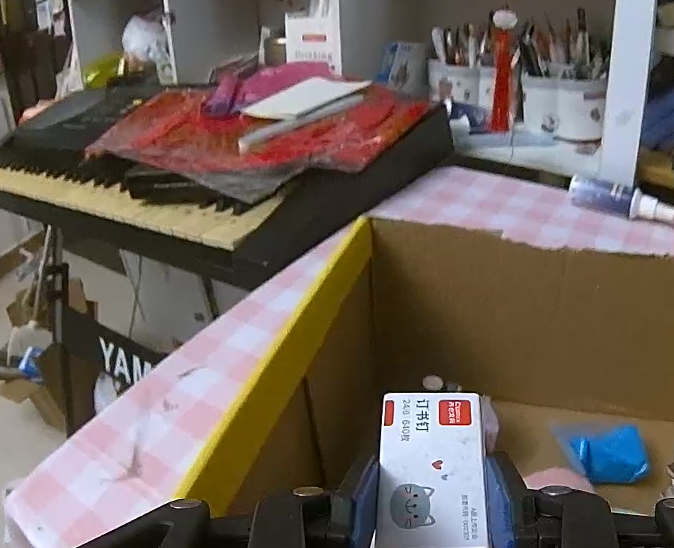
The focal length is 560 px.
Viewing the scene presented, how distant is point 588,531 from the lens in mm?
76

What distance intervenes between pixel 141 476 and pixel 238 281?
0.257m

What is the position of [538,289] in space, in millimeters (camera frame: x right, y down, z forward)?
(107, 8, 285)

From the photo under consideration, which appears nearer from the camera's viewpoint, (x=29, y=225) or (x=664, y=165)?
(x=664, y=165)

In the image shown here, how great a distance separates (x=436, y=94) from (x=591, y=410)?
65.8cm

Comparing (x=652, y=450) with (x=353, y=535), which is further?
(x=652, y=450)

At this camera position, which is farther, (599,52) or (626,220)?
(599,52)

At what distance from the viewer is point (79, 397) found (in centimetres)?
133.2

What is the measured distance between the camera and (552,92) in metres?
0.741

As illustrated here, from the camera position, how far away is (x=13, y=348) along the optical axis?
1338 mm

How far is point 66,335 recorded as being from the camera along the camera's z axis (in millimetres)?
1249

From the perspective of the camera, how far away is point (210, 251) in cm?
55.0

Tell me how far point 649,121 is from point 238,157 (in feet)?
1.593

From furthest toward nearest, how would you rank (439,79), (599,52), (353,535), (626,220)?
(439,79)
(599,52)
(626,220)
(353,535)

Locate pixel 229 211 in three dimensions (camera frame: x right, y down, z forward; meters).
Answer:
(-0.116, -0.067, 0.593)

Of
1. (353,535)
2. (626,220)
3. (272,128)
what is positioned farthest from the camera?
(272,128)

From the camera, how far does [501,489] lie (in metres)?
0.111

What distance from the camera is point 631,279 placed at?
0.859 feet

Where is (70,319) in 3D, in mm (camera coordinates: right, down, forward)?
(-642, 92, 1224)

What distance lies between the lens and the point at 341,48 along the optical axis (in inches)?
31.19

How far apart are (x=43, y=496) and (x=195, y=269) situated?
0.315 metres

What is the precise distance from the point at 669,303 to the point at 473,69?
63.6 centimetres

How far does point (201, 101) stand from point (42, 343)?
0.897m
